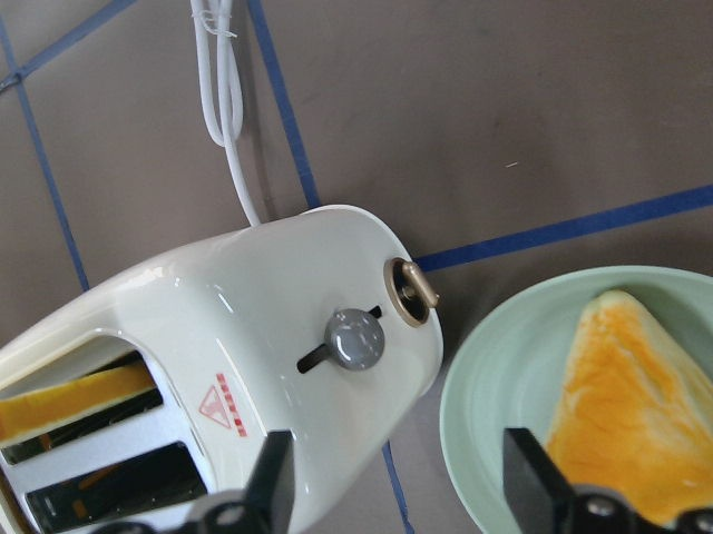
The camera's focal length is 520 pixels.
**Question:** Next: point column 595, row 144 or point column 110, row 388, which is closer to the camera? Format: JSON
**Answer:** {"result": "point column 110, row 388"}

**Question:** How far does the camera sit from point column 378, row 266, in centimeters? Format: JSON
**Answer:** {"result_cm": 27}

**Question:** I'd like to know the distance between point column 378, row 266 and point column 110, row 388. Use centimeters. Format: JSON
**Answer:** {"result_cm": 14}

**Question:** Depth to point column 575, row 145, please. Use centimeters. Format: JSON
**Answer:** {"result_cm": 27}

